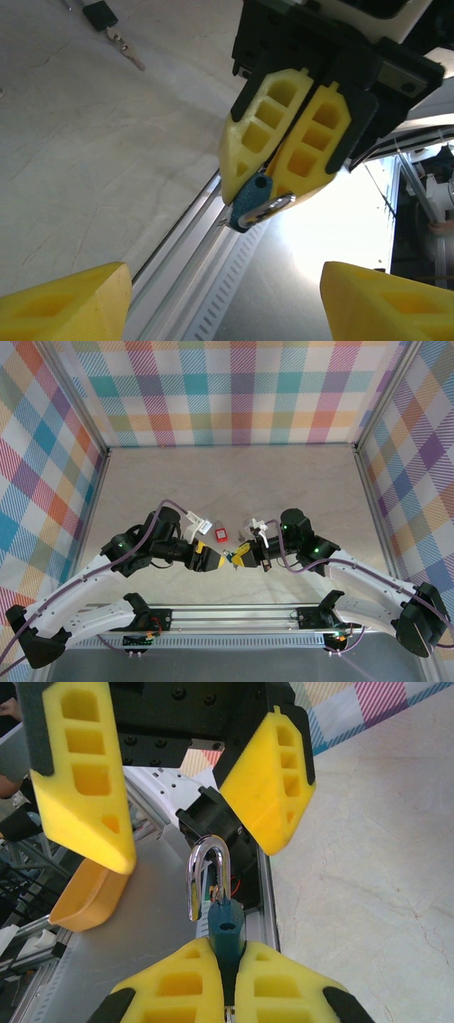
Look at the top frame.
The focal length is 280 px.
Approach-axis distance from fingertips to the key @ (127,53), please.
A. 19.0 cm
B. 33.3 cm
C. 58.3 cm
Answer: B
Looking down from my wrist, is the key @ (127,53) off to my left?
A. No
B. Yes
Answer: B
